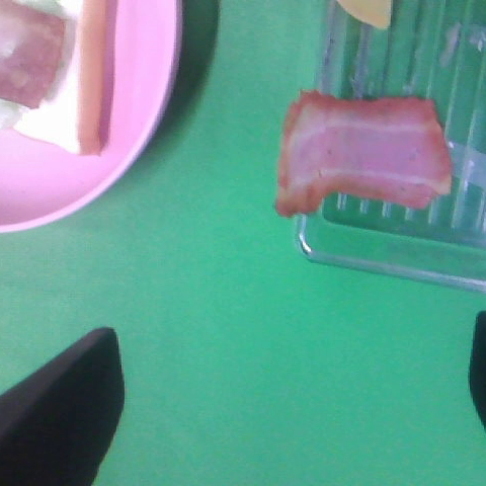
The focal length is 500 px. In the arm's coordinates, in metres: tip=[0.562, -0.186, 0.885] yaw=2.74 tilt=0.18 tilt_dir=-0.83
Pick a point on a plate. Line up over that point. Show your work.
Plate: pixel (21, 182)
Spot straight below the gripper: (325, 209)
Gap right in the image ~ -0.156 m
Gap up in the image ~ 0.009 m
Image right, in the arm's axes = (cos(yaw), sin(yaw)) = (cos(2.74), sin(2.74)) = (-0.920, 0.391)
Image up, in the arm's axes = (-sin(yaw), cos(yaw)) = (-0.391, -0.920)
Move = gap right * image right + gap up * image up = -0.156 * (-0.920, 0.391) + 0.009 * (-0.391, -0.920) = (0.140, -0.069) m
Target = tip + move = (0.562, -0.186) + (0.140, -0.069) = (0.702, -0.255) m
Distance to move = sqrt(0.140**2 + (-0.069)**2) = 0.156 m
Lined up before the move (within 0.02 m)? 0.156 >= 0.02, so no
